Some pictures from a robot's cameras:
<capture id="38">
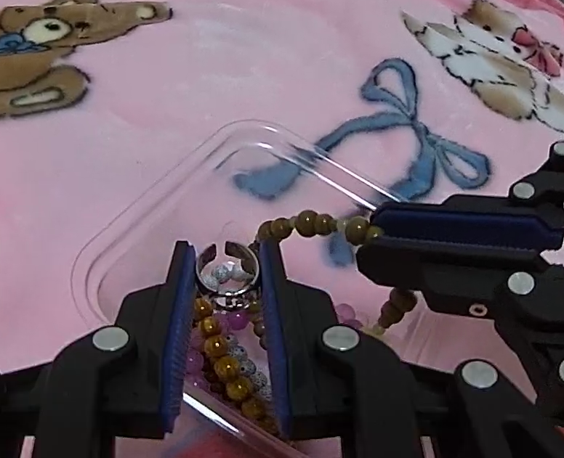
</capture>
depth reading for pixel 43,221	19.3 centimeters
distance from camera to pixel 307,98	30.5 centimeters
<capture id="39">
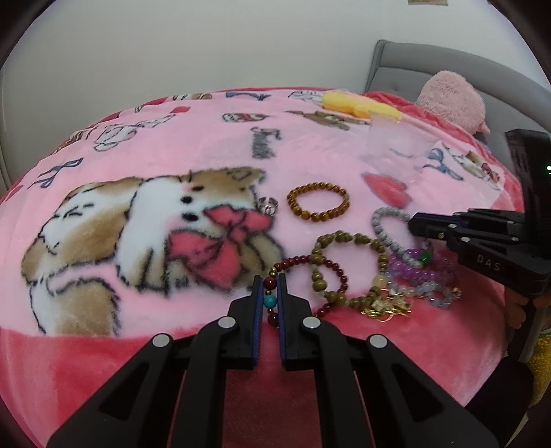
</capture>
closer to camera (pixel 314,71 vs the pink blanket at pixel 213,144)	the pink blanket at pixel 213,144
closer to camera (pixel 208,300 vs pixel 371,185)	pixel 208,300
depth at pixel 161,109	60.8 centimeters
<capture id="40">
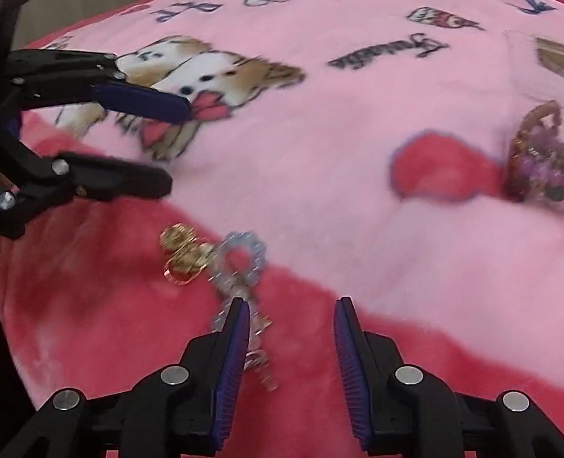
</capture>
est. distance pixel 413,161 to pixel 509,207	6.1 centimeters
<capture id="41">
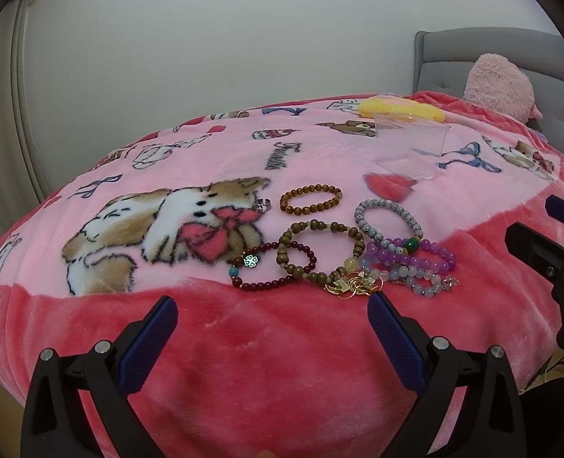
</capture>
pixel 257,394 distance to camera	10.5 centimeters
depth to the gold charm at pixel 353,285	16.0 centimeters
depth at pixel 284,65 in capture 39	104.2 centimeters
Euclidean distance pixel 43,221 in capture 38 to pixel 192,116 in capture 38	11.8 centimeters
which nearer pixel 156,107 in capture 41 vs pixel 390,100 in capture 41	pixel 390,100 in capture 41
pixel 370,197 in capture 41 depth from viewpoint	23.8 centimeters
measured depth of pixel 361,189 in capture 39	21.7 centimeters
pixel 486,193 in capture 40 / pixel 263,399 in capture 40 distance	15.2 centimeters
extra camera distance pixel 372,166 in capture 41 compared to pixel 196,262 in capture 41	11.9 centimeters
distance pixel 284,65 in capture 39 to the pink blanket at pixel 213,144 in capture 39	120.4 centimeters
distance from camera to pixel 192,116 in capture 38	26.8 centimeters
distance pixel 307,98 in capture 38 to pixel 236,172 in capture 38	9.5 centimeters
